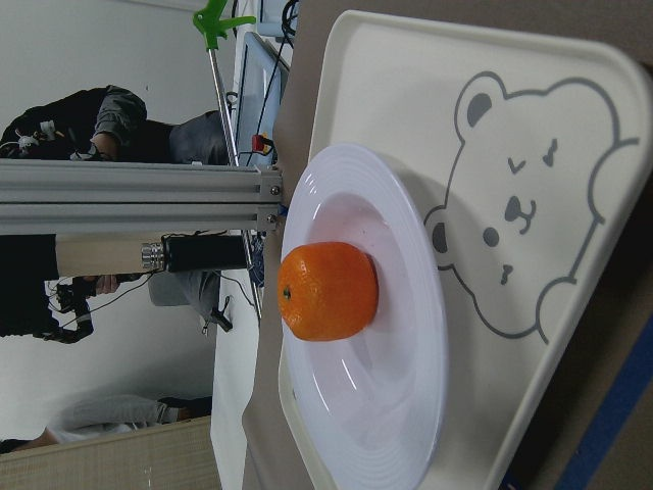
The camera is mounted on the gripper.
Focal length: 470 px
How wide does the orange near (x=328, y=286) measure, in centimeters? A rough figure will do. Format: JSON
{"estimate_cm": 7}
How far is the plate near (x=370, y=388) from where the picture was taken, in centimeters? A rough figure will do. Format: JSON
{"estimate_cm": 33}
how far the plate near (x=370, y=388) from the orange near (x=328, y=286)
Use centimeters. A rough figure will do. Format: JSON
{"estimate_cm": 9}
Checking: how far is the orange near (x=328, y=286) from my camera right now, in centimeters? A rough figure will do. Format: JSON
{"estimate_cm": 30}
